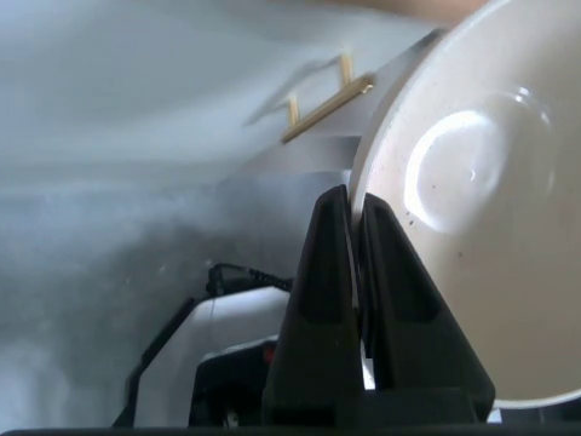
Which is at a greater distance from the camera, the spot at pixel (579,95) or the brass handle near (326,107)? Answer in JSON. Answer: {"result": "brass handle near (326,107)"}
depth of the spot at pixel (58,409)
Measure in centimetres. Answer in JSON. Answer: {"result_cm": 80.4}
What's the as-the-crow-flies distance from the brass handle near (326,107) to the bowl near (544,195)? Measure in centimetres. Answer in JSON. Answer: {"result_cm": 17.3}
From the camera's point of view, is the bowl near (544,195) or the spot at pixel (217,234) farther away? Answer in JSON. Answer: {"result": "spot at pixel (217,234)"}
What's nearer the camera in this picture, the spot at pixel (119,259) or the spot at pixel (200,64)? Answer in JSON. Answer: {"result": "spot at pixel (200,64)"}
Say the depth of the spot at pixel (64,221). Measure in centimetres. Answer in JSON. Answer: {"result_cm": 78.3}
How much distance separates the camera from the spot at pixel (52,218)? Measure in centimetres. Answer in JSON. Answer: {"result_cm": 77.4}
